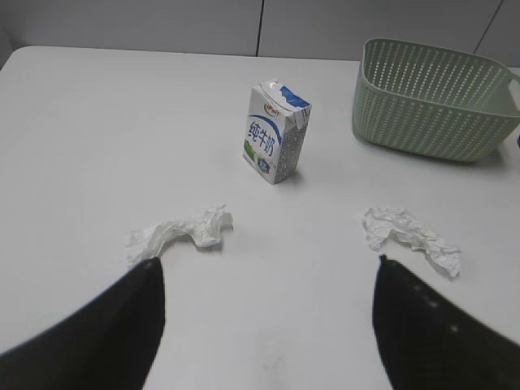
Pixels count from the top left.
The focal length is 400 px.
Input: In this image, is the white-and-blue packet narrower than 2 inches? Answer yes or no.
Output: no
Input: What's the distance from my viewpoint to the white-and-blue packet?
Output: 16.8 inches
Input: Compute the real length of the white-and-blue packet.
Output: 4.5 inches
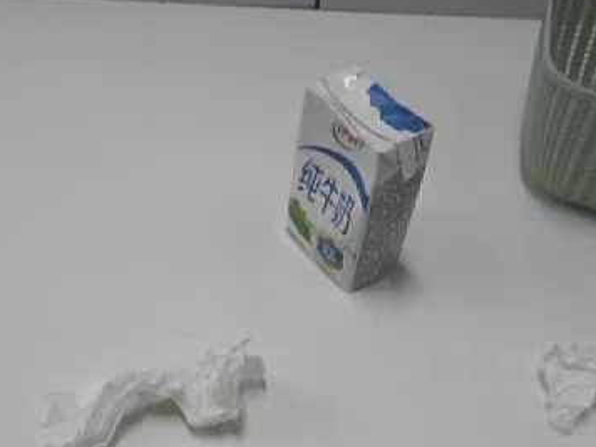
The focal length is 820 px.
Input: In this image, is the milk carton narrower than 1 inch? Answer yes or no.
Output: no
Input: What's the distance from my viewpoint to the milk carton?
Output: 16.2 inches
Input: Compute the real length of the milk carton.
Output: 4.4 inches
